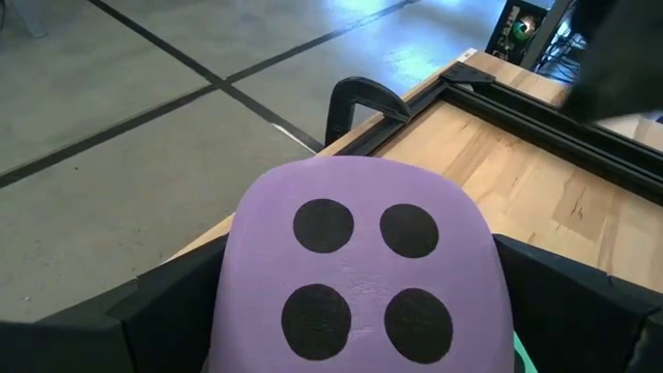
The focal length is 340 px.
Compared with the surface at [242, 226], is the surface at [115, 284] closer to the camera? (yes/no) no
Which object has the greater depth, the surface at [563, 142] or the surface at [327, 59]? the surface at [327, 59]
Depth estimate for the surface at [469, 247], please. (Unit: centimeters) 9.3 centimeters
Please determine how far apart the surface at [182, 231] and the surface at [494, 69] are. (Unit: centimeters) 117.7 centimeters
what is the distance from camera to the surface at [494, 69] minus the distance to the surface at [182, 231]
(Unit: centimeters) -74.9 centimeters
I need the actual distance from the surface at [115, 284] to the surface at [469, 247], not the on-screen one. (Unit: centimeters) 132.5 centimeters
